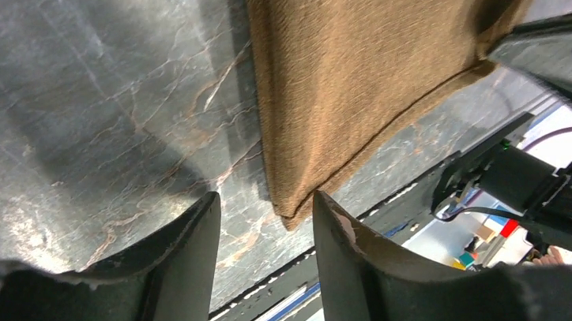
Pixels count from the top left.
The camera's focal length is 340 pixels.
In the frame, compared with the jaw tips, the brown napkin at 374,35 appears higher.
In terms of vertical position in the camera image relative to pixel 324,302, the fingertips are further up.
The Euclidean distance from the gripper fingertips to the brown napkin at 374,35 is 9 centimetres.
